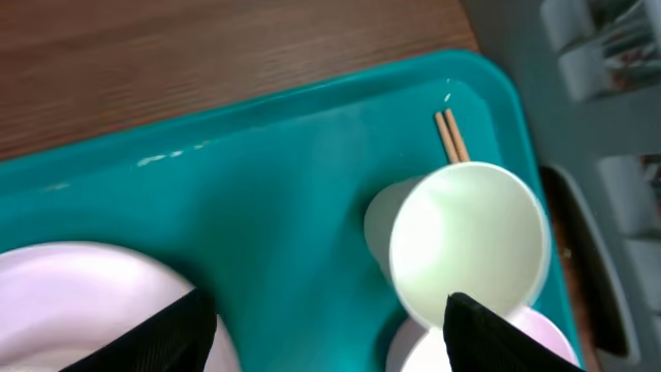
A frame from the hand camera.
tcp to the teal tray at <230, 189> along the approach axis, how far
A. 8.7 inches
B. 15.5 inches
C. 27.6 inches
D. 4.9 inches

D

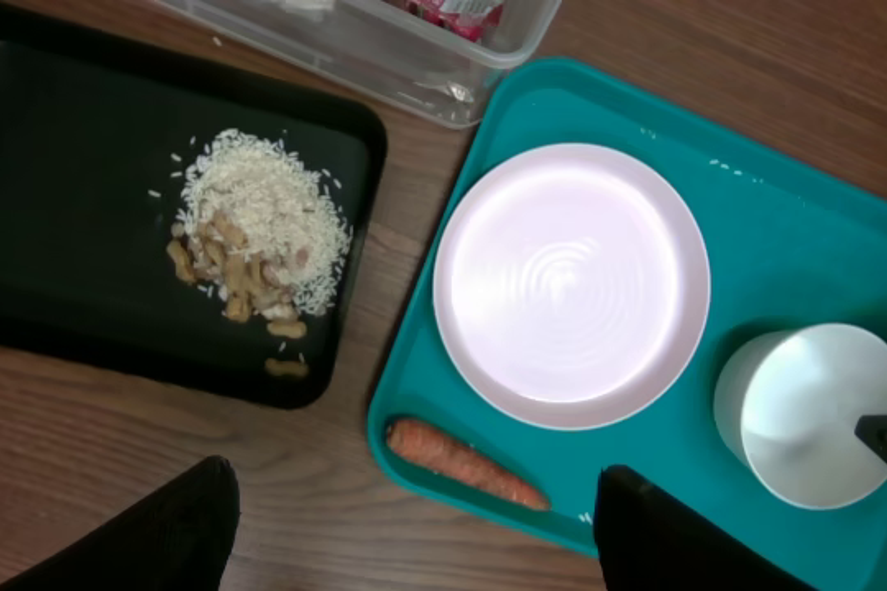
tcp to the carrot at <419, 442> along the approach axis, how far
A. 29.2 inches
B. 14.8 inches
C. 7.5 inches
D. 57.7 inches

C

